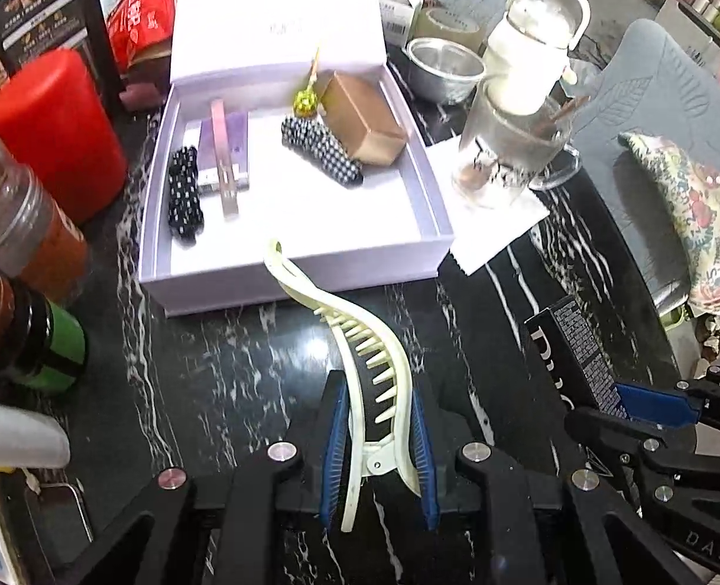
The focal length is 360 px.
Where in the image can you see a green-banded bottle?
(51, 349)

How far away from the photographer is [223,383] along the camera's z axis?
9.51 inches

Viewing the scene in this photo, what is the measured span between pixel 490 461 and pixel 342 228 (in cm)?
24.7

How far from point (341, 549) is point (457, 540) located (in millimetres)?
84

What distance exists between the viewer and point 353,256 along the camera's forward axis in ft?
0.774

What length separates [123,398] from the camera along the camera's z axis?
22.5cm

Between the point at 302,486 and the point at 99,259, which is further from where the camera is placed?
the point at 99,259

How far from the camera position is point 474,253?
304 millimetres

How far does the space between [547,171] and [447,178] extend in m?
0.140

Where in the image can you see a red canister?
[51, 123]

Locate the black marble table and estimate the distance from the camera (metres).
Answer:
(198, 372), 0.242 metres

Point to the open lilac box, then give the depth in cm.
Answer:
(337, 260), 23.7 cm

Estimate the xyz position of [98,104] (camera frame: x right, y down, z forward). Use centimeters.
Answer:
(-22.8, -15.9, 22.1)

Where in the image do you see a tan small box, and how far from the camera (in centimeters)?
(365, 123), 27.8 centimeters

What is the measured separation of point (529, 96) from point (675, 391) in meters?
0.368

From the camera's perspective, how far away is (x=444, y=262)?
0.980 feet

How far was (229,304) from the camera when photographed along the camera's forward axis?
0.260 metres

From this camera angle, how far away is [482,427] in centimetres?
24.9

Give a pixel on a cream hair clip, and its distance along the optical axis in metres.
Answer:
(359,336), 0.126 metres

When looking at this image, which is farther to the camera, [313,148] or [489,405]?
[313,148]

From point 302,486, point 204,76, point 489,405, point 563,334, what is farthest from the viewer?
point 204,76

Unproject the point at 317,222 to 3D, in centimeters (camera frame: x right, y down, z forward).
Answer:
(-3.6, -5.8, 29.6)

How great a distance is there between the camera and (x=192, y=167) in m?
0.278
